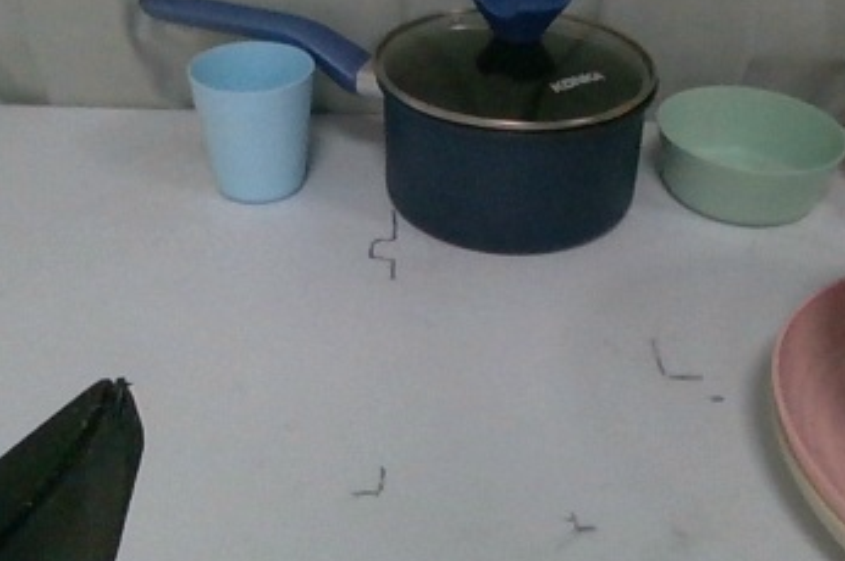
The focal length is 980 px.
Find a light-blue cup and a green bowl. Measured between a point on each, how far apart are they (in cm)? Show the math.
Light-blue cup: at (250, 86), depth ≈ 63.0 cm
Green bowl: at (738, 171), depth ≈ 58.4 cm
Offset in the image plane ≈ 30.6 cm
Depth offset = 63.0 − 58.4 = 4.6 cm
Distance = √(offset in the image plane² + depth offset²) = √(30.6² + 4.6²) = 30.9 cm
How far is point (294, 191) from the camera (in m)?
0.630
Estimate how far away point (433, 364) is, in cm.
49.5
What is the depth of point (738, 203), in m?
0.597
